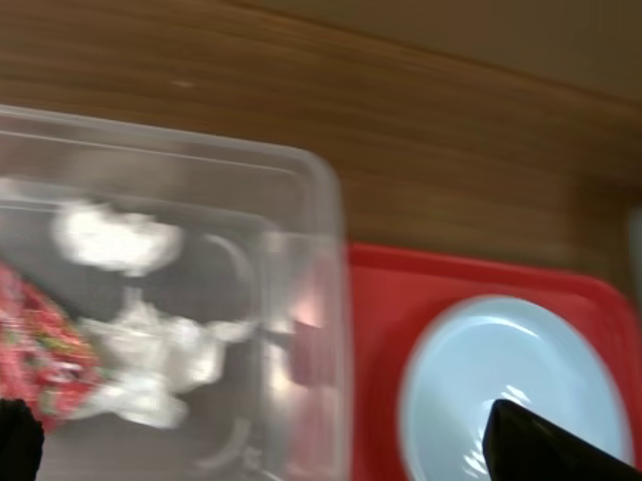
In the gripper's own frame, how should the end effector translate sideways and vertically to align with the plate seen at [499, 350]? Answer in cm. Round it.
18 cm to the right, 14 cm down

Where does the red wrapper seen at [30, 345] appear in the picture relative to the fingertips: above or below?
above

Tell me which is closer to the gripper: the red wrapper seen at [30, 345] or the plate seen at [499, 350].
the red wrapper

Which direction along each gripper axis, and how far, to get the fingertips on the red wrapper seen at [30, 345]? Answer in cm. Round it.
12 cm to the left, 8 cm down, 13 cm forward

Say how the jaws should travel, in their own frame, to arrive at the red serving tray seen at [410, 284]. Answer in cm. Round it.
11 cm to the right, 10 cm down, 23 cm forward

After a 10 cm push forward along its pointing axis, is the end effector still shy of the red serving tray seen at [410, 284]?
yes

